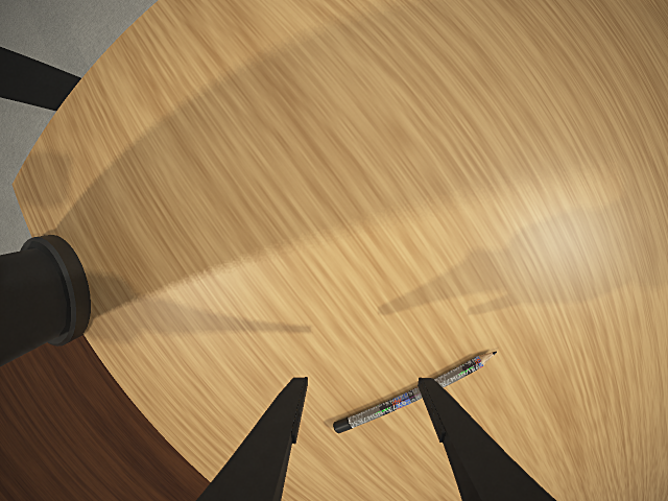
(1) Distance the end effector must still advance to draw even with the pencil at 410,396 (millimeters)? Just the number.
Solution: 52
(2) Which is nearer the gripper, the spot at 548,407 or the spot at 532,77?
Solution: spot at 548,407
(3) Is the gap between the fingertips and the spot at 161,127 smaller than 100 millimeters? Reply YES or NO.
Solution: NO.
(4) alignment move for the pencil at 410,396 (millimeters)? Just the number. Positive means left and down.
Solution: -34, 42
